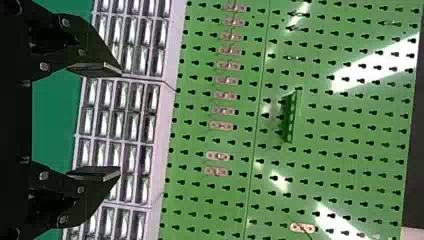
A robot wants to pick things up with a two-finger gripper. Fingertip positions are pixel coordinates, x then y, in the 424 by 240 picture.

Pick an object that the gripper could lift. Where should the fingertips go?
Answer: [[284, 113], [303, 116]]

